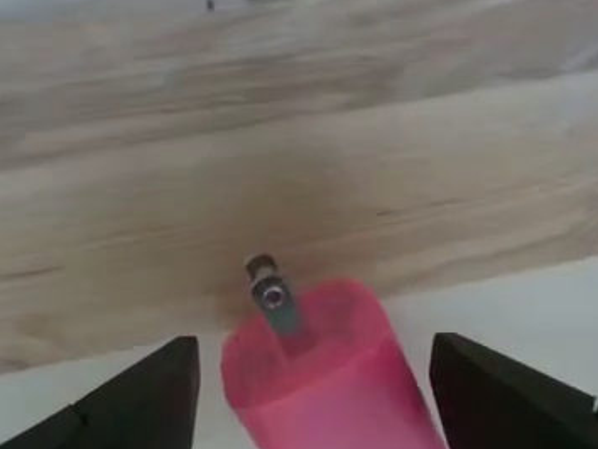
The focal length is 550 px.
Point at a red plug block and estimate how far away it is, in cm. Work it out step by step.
Position in the image: (323, 394)
Endpoints: (247, 428), (401, 351)
Apparent size = √((401 − 247)² + (428 − 351)²) = 172 px
True size ≈ 3.1 cm
Distance = focal length × true size / apparent size = 550 × 3.1 / 172 = 9.9 cm
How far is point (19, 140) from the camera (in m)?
0.11
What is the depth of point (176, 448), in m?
0.09
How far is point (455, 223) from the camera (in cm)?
13.2
